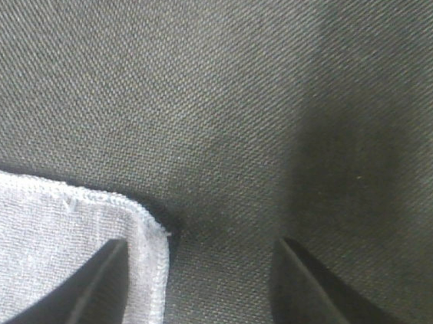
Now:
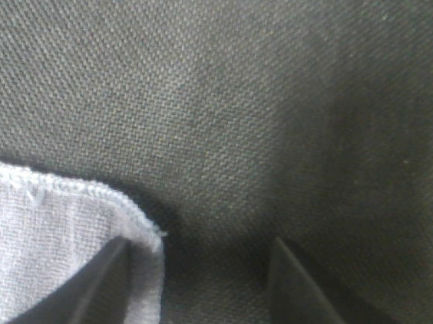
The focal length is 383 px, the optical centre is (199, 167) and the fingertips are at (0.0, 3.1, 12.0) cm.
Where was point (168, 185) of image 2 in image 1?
[173, 196]
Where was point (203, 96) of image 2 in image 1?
[200, 126]
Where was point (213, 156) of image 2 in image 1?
[208, 173]
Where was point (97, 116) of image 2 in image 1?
[117, 141]
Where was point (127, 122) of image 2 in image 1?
[141, 146]
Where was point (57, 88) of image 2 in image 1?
[87, 120]
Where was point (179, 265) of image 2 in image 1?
[181, 258]
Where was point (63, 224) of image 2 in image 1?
[90, 226]
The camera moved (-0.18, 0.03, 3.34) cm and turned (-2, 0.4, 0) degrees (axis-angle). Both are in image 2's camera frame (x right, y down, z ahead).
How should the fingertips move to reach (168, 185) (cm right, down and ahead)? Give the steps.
In image 1: (173, 196)
Lens distortion: small
With the camera's turn undone = (173, 196) rotated by (2, -0.4, 0) degrees = (170, 183)
Shift in x = 170 - 168 = 2 px, too small to triangulate
Depth ≈ 12.3 cm
Right of the camera = (x - centre x) * depth / focal length = (168 - 199) * 12.3 / 383 = -1.0 cm
Down from the camera = (y - centre y) * depth / focal length = (185 - 167) * 12.3 / 383 = 0.6 cm
From the fingertips = (right, down, depth) - fingertips = (-1.0, 0.6, 12.3) - (0.0, 3.1, 12.0) = (-1.0, -2.5, 0.3) cm
Between the fingers? no
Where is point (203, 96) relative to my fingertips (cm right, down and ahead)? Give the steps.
In image 1: (200, 126)
Lens distortion: small, but the shift is too small to rely on once the turn is undone
Depth ≈ 12.2 cm
Right of the camera = (x - centre x) * depth / focal length = (203 - 199) * 12.2 / 383 = 0.1 cm
Down from the camera = (y - centre y) * depth / focal length = (96 - 167) * 12.2 / 383 = -2.3 cm
From the fingertips = (right, down, depth) - fingertips = (0.1, -2.3, 12.2) - (0.0, 3.1, 12.0) = (0.1, -5.4, 0.2) cm
Between the fingers? no
